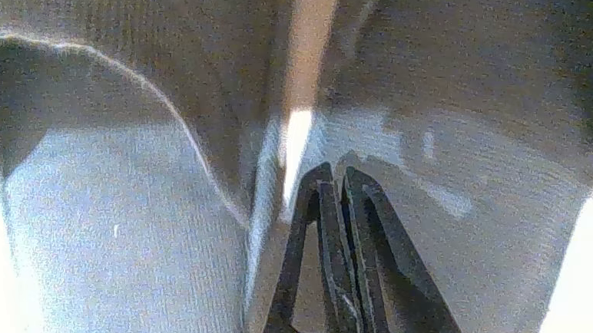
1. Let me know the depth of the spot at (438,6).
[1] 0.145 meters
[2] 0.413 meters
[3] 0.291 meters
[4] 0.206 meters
1
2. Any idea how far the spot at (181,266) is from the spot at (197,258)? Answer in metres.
0.006 meters
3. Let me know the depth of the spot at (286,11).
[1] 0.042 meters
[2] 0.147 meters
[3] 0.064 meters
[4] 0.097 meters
2
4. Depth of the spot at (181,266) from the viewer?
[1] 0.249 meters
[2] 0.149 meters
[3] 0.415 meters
2
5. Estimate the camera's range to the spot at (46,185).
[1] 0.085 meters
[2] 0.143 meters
2
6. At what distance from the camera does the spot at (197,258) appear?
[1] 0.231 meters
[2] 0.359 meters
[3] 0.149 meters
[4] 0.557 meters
3
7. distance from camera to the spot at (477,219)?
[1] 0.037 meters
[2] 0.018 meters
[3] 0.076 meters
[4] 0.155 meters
4
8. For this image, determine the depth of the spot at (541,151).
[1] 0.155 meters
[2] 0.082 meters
1
